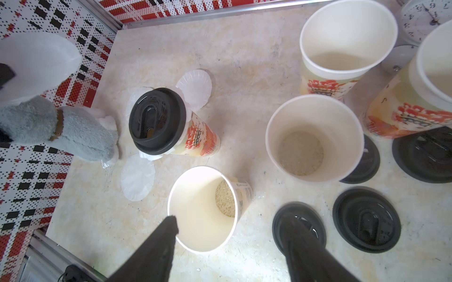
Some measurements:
For the black lid versus the table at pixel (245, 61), the deeper object is the table.
The black lid is roughly 8.0 cm across.
